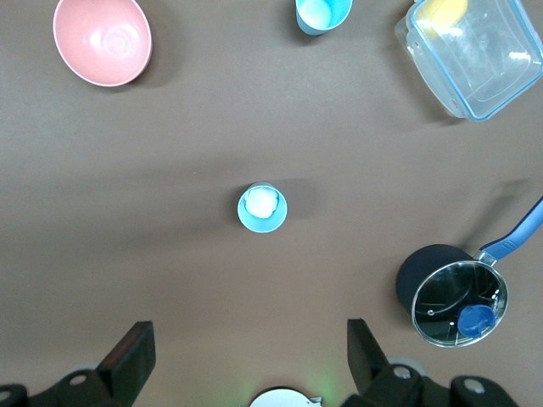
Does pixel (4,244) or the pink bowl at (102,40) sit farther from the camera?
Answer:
Pixel (4,244).
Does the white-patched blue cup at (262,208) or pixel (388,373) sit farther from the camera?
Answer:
The white-patched blue cup at (262,208).
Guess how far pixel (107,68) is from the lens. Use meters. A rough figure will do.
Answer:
0.51 m.
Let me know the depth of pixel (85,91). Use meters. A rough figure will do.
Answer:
0.53 m.
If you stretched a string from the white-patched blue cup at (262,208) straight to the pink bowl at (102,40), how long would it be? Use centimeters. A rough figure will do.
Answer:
36 cm.
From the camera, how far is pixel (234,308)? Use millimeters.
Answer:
646 mm.
